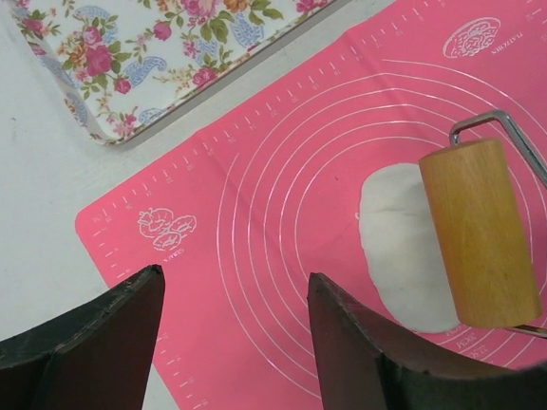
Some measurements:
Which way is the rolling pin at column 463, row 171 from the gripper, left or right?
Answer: The answer is right.
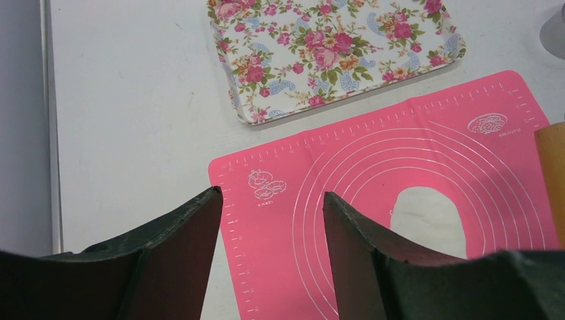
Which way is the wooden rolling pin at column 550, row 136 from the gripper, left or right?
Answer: The answer is right.
